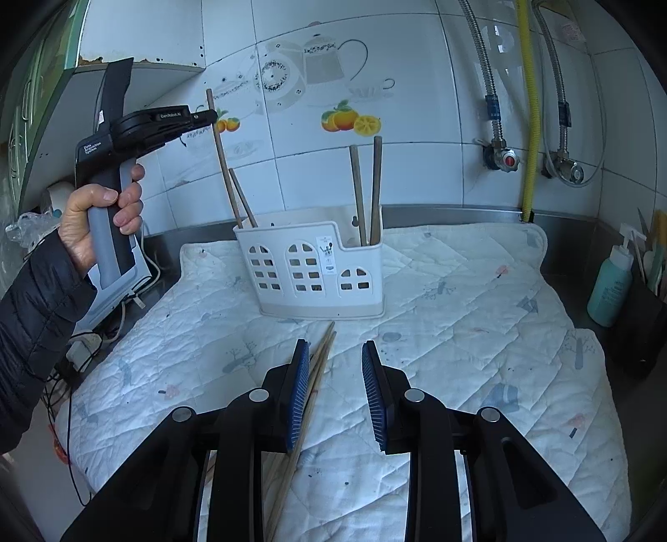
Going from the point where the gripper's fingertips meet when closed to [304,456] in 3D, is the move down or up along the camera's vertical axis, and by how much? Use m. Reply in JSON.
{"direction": "down", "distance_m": 0.118}

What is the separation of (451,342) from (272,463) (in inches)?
9.40

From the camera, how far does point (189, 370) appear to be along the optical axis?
298 mm

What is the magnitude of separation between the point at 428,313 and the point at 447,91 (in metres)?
0.35

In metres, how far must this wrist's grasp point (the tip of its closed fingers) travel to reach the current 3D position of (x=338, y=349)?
0.18

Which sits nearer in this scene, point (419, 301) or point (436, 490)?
point (436, 490)

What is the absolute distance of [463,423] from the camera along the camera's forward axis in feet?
0.22

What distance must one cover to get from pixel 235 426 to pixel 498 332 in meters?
0.32

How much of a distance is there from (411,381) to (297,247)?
0.667 feet

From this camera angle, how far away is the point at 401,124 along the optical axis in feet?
1.14

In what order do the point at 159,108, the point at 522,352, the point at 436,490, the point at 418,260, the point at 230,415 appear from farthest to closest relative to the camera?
the point at 418,260 → the point at 522,352 → the point at 159,108 → the point at 230,415 → the point at 436,490

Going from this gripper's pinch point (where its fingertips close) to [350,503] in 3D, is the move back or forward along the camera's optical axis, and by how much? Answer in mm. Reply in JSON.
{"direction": "forward", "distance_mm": 18}

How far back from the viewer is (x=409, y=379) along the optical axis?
0.25 metres

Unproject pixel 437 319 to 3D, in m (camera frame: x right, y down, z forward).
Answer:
(0.140, 0.048, 0.322)

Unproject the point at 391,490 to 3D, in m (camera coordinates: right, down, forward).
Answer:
(0.047, 0.166, 0.152)

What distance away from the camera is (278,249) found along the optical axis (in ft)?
1.04

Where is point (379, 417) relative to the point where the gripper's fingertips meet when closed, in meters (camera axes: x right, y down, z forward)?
(0.015, 0.008, -0.053)

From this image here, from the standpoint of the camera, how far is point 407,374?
25.7 centimetres

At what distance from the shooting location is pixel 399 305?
1.190 ft

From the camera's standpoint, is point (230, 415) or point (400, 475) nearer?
point (230, 415)

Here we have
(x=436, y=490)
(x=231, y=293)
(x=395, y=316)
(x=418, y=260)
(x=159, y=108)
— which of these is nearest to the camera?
(x=436, y=490)

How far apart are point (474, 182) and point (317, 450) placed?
0.44 m

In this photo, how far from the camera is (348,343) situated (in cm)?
31.4

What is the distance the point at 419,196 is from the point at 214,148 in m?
0.42

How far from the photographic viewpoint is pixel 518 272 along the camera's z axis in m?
0.37

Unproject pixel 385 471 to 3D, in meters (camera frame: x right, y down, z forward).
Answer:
(0.044, 0.156, 0.169)

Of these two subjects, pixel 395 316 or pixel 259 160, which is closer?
pixel 395 316
